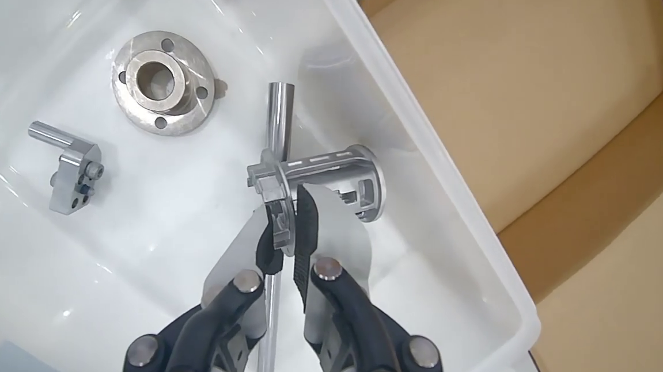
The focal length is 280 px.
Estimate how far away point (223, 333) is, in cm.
7.3
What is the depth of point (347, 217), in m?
0.103
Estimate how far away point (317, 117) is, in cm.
18.2
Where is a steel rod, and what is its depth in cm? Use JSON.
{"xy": [280, 120], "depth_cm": 15.8}
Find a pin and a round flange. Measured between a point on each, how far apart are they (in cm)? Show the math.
Pin: at (74, 170), depth ≈ 15.6 cm
Round flange: at (161, 83), depth ≈ 16.5 cm
Difference in the image plane ≈ 7.1 cm
Depth difference = 16.5 - 15.6 = 0.9 cm
Straight-line distance = sqrt(difference in the image plane^2 + depth difference^2) = sqrt(7.1^2 + 0.9^2) = 7.2 cm
